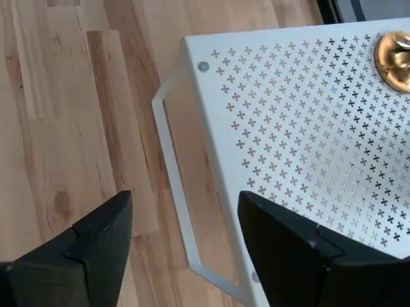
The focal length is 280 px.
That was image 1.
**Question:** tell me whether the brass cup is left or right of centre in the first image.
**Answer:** right

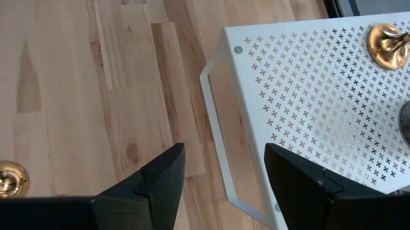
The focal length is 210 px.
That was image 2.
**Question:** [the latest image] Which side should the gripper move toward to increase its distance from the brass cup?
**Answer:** left

